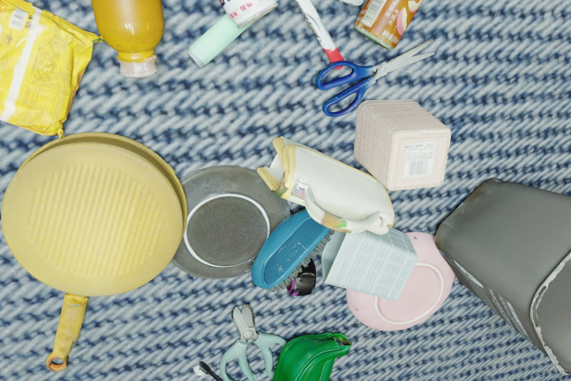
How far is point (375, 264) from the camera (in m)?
0.642
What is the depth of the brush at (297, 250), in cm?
65.6
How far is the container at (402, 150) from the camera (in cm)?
62.6
